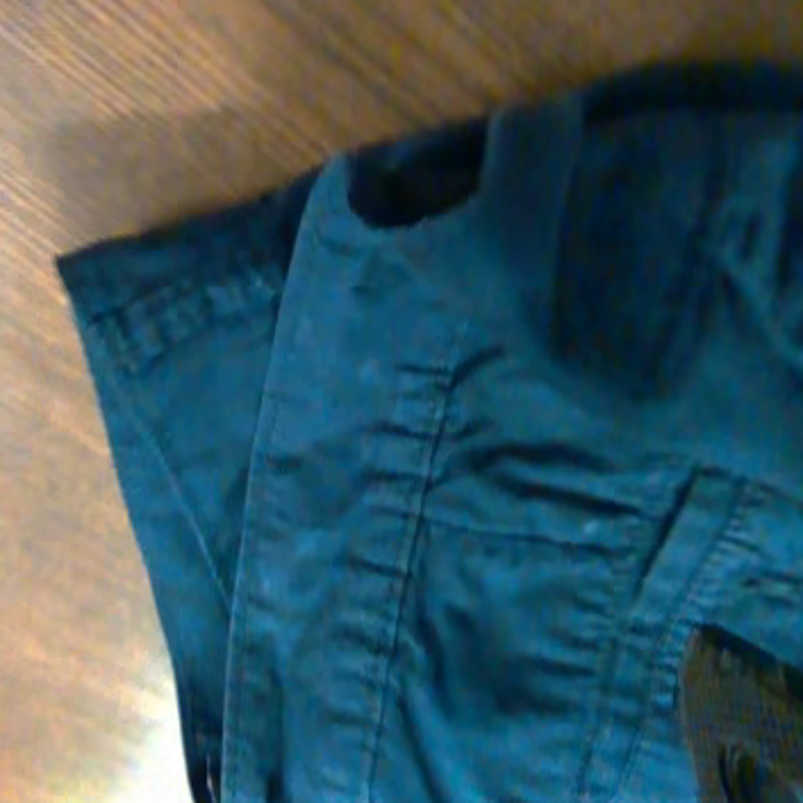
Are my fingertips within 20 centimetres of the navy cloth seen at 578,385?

yes

